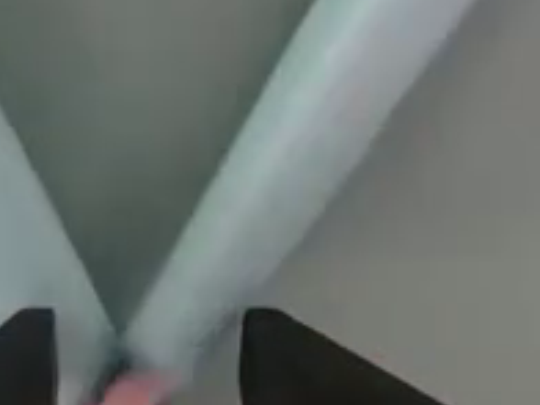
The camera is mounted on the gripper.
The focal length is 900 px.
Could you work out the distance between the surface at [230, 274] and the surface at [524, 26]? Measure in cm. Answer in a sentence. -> The surface at [524, 26] lies at a distance from the surface at [230, 274] of about 5.5 cm.
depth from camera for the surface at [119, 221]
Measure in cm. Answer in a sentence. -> In camera coordinates, the surface at [119, 221] has a depth of 12.1 cm.
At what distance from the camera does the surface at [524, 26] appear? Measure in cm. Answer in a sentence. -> The picture puts the surface at [524, 26] at a depth of 13.7 cm.
